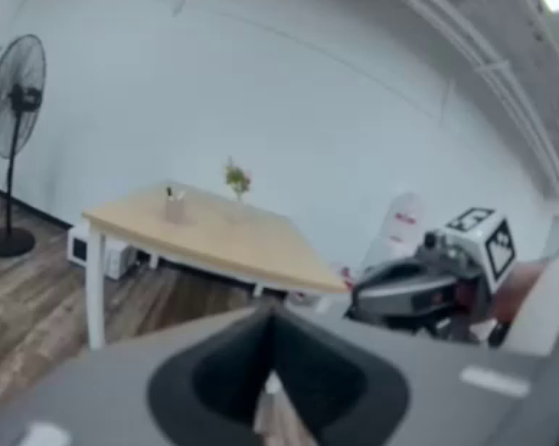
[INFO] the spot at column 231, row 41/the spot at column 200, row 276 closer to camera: spot at column 231, row 41
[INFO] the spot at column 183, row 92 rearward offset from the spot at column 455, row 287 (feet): 3.8
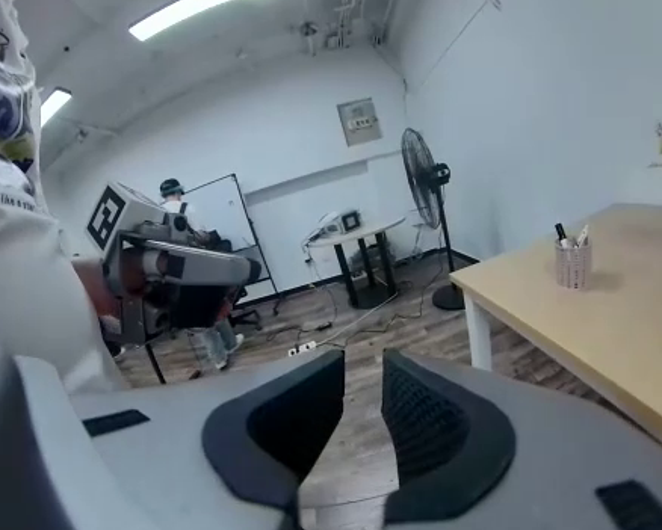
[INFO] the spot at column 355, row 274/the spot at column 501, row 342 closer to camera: spot at column 501, row 342
